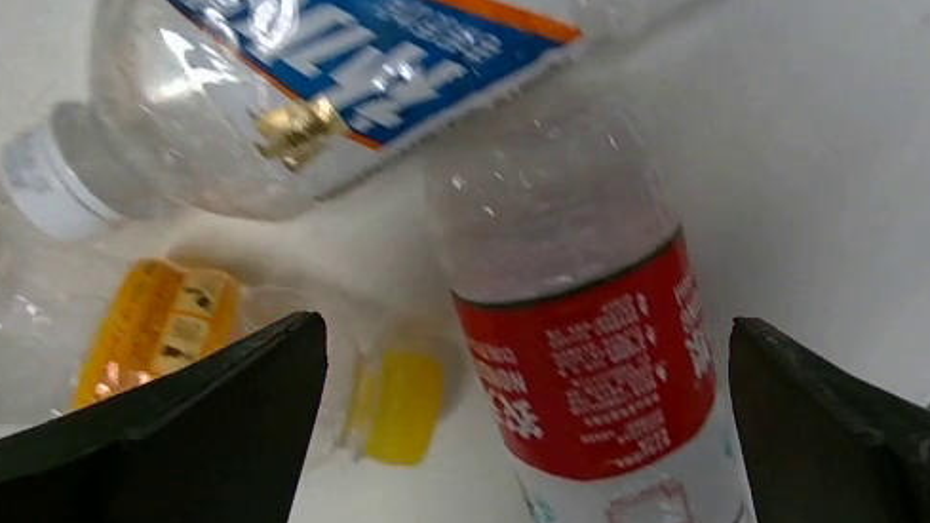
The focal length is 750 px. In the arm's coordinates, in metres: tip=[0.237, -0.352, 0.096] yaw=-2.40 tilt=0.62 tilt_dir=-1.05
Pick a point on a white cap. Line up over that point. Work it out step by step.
White cap: pixel (52, 194)
Going straight down, the gripper lands at: (509, 280)
Offset right in the picture ~ -0.108 m
Offset up in the picture ~ 0.021 m
Picture right, in the arm's axes = (cos(yaw), sin(yaw)) = (cos(-2.40), sin(-2.40)) = (-0.737, -0.675)
Picture up, in the arm's axes = (-sin(yaw), cos(yaw)) = (0.675, -0.737)
Move = offset right * picture right + offset up * picture up = -0.108 * (-0.737, -0.675) + 0.021 * (0.675, -0.737) = (0.094, 0.057) m
Target = tip + move = (0.237, -0.352) + (0.094, 0.057) = (0.331, -0.295) m
Distance to move = sqrt(0.094**2 + 0.057**2) = 0.110 m
Lined up before moving (within 0.02 m)? 0.110 >= 0.02, so no
